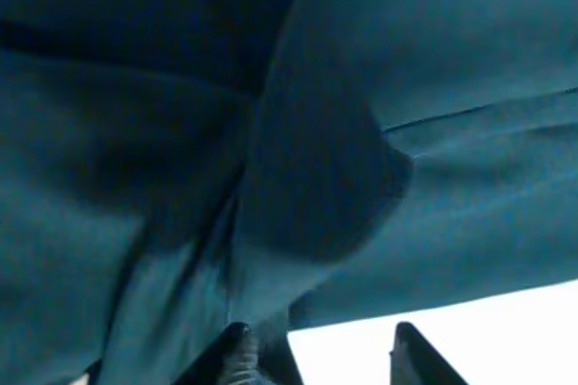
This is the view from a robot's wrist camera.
Is the pointing axis of your fingers within 50 millimetres of the black shirt located at <281, 110>? Return a boolean.
=> true
Compute the distance along the gripper's forward axis from the finger tips to the black shirt located at <281, 110>. (in millimetres)
=> about 84 millimetres
